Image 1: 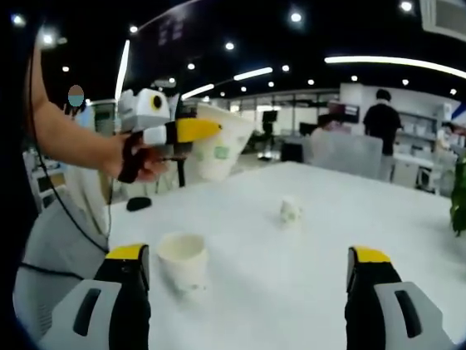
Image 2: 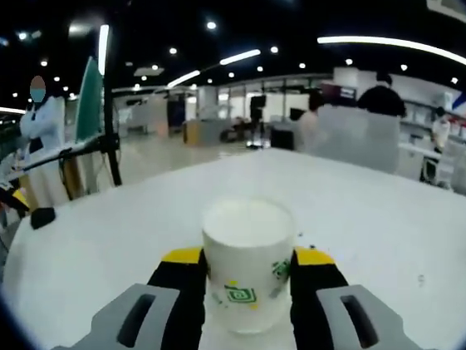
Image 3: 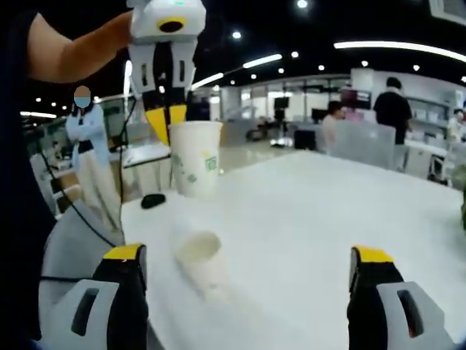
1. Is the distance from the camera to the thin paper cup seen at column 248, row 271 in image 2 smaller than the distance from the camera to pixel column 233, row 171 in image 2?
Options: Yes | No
Yes
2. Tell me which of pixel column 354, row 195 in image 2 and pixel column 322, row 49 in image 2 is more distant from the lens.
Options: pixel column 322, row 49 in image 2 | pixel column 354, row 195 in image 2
pixel column 322, row 49 in image 2
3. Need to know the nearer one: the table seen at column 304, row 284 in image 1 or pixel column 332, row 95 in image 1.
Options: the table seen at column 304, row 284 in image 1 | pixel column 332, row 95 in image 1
the table seen at column 304, row 284 in image 1
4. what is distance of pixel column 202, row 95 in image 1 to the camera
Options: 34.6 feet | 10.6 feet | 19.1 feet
19.1 feet
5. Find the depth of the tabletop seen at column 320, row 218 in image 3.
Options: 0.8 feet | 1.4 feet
1.4 feet
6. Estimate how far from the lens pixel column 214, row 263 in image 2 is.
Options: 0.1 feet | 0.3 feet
0.3 feet
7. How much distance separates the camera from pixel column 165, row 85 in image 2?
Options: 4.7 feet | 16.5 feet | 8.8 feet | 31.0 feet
16.5 feet
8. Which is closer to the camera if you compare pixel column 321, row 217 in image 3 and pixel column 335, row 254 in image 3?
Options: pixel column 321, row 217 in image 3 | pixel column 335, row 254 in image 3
pixel column 335, row 254 in image 3
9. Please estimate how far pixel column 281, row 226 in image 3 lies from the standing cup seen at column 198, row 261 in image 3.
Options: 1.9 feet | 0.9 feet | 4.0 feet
0.9 feet
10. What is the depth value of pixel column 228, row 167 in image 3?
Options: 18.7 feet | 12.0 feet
12.0 feet
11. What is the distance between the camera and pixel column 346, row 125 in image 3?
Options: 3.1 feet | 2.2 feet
3.1 feet
